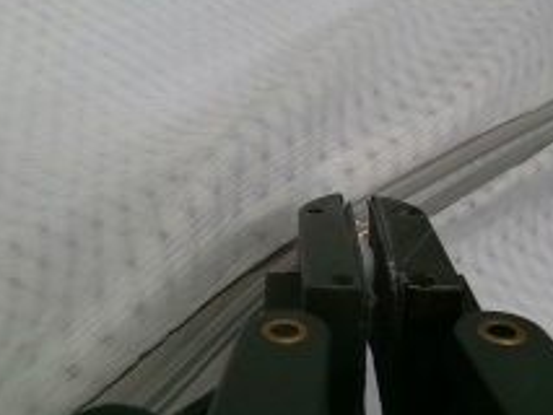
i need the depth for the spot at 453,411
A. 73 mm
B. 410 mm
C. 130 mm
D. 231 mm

A

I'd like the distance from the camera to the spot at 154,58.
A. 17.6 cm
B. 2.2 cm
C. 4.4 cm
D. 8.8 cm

A

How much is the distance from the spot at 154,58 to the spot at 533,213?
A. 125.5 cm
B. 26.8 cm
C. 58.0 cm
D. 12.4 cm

D

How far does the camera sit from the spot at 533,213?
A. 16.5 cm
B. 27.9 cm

A

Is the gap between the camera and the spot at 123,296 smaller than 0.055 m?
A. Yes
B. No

B

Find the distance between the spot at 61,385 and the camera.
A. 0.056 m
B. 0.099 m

B

